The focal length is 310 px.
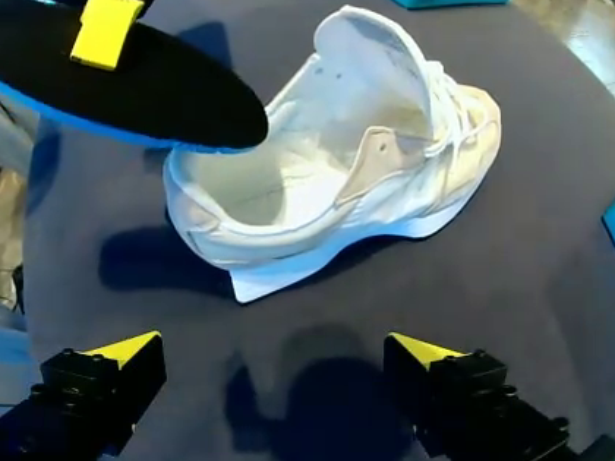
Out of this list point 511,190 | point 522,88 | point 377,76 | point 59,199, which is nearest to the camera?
point 377,76

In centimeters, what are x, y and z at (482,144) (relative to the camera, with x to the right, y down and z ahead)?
(14.0, -6.7, 20.9)

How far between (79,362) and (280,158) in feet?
0.60

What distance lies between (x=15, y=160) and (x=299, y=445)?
192.6 cm

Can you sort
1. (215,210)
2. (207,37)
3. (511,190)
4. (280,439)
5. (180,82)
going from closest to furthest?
(180,82)
(215,210)
(280,439)
(511,190)
(207,37)

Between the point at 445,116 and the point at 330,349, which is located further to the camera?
the point at 330,349

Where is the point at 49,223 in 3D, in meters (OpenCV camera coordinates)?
(-0.307, -0.008, 0.273)

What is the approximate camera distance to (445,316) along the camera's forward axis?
21.7 centimetres

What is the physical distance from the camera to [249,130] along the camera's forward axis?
0.469ft

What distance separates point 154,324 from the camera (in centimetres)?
22.6

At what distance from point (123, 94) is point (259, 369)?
198mm

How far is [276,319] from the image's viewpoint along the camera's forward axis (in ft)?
0.74

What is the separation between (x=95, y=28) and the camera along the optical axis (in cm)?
8.6

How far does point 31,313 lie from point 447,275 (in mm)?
420

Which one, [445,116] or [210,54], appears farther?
[210,54]

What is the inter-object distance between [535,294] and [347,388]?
0.18 m

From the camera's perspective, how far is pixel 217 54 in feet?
1.18

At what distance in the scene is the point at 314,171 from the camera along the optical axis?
23.8 centimetres

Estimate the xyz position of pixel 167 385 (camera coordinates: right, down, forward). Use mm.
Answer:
(-109, 126, 206)

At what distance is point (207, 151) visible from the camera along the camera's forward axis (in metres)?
0.12

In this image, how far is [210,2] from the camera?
0.44 m

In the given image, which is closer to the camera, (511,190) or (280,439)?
(280,439)

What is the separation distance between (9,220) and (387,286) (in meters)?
2.13
